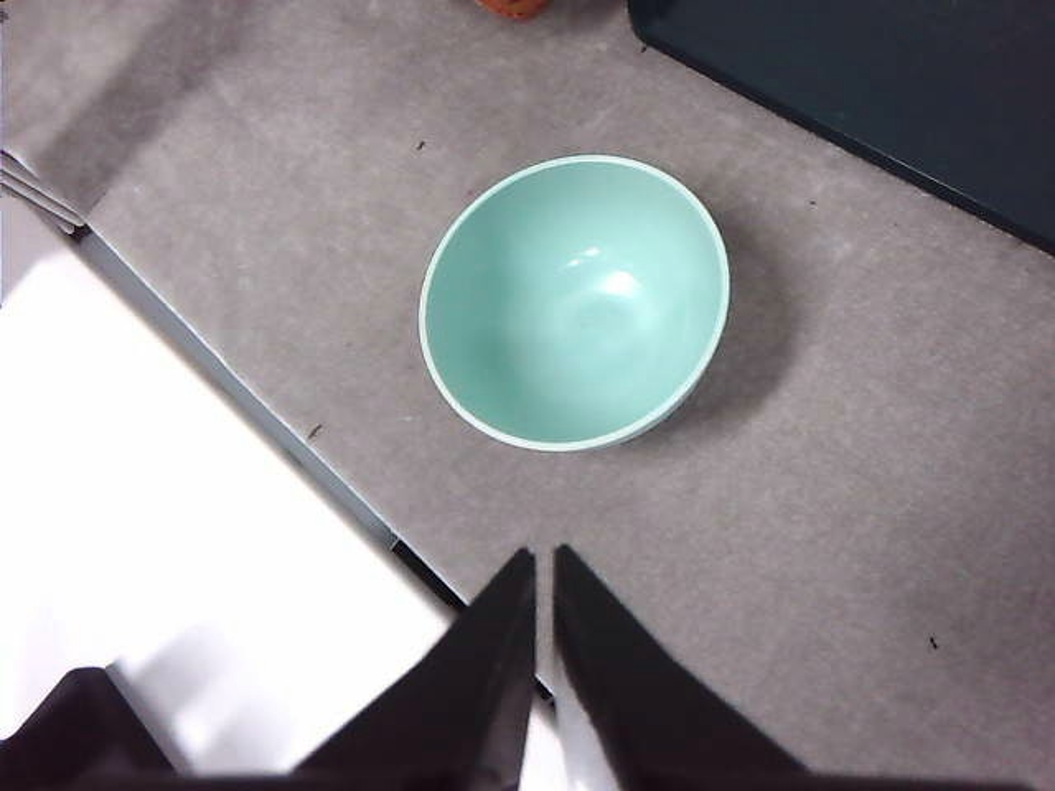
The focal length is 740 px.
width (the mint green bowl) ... 122 mm
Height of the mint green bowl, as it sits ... 47 mm
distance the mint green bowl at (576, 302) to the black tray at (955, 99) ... 179 mm
